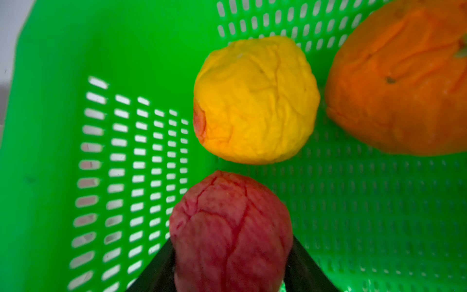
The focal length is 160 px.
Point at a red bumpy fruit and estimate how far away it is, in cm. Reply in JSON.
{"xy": [227, 214], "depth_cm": 7.2}
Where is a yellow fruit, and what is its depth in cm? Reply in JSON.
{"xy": [255, 101], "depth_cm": 6.8}
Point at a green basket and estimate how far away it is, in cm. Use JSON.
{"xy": [50, 101], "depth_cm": 6.3}
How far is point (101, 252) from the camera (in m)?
0.073
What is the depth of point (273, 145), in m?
0.076
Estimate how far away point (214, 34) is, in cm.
10.6
